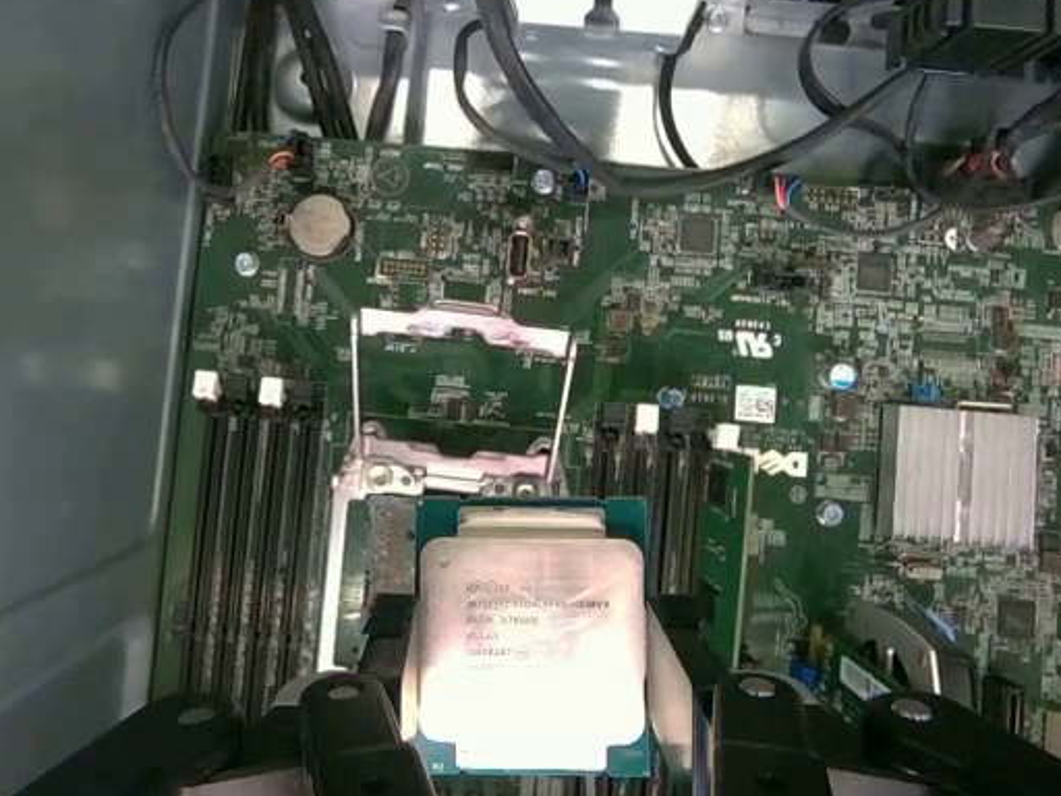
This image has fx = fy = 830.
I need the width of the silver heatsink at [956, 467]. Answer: ~0.046 m.
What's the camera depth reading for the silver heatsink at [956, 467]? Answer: ~0.251 m.
